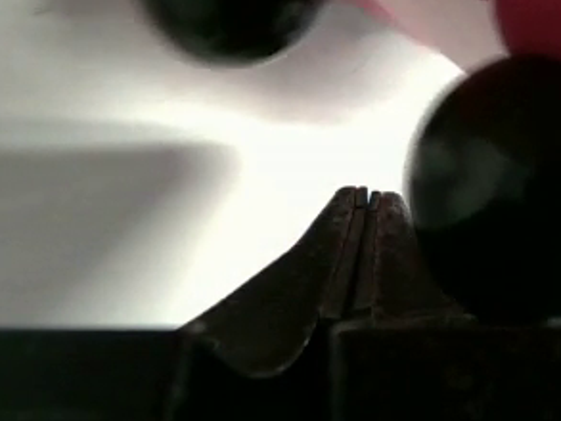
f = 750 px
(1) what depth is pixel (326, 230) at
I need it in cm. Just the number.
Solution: 11.9
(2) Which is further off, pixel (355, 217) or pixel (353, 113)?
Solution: pixel (353, 113)
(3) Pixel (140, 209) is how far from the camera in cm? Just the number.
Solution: 17.0
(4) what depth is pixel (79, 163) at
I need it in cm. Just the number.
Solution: 15.3
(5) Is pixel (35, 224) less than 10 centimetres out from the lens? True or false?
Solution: false
